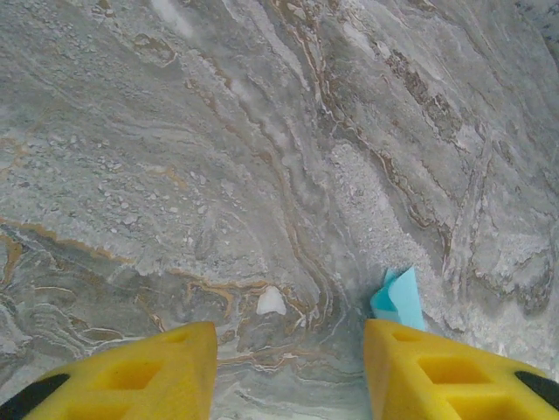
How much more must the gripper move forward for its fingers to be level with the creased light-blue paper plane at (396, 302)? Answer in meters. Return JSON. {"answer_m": 0.144}
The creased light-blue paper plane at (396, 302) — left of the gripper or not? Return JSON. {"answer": false}
